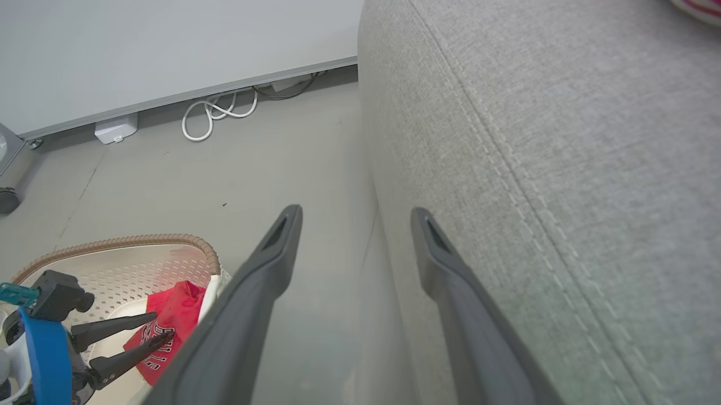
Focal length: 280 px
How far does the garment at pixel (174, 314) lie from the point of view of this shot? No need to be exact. The depth is 12 in.
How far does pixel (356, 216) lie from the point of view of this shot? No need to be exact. The depth is 19 in.
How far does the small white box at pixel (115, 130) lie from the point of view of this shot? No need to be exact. The depth is 26 in.
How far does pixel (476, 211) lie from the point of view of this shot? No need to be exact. The depth is 5 in.
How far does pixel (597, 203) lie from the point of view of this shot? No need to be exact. The depth is 3 in.
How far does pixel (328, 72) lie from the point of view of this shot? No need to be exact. The depth is 30 in.
